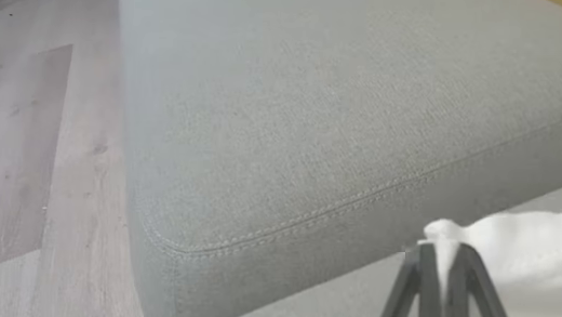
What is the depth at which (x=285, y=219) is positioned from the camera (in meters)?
0.427

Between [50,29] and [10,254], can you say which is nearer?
[10,254]

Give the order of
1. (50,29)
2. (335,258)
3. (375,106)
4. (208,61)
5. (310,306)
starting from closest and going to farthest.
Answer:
(310,306)
(335,258)
(375,106)
(208,61)
(50,29)

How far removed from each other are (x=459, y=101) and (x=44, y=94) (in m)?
1.563

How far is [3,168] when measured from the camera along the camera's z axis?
144.6cm

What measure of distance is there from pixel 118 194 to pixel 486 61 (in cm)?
89.4

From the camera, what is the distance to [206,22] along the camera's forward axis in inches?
30.73

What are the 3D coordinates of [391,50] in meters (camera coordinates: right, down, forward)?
(0.115, -0.114, 0.559)

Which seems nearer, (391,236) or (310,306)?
(310,306)

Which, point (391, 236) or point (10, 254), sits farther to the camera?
point (10, 254)

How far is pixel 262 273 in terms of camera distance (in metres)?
0.420

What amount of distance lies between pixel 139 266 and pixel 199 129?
0.137 metres

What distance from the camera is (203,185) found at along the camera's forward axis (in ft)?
1.552

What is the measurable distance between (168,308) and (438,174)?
0.242 m

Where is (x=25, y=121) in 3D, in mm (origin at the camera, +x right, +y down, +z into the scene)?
(-656, -89, 1656)

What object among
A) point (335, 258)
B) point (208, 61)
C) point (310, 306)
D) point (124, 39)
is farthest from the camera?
point (124, 39)

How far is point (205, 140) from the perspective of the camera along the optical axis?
52.1 cm

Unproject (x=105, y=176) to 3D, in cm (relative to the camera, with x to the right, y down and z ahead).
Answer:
(-36.4, 4.5, 129.0)

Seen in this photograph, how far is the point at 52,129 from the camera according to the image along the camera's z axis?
5.135 ft

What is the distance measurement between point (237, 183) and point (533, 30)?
35.6 cm

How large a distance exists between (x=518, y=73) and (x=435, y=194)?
16.0 centimetres

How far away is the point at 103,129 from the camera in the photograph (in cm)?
149.4

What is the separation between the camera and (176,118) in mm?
580
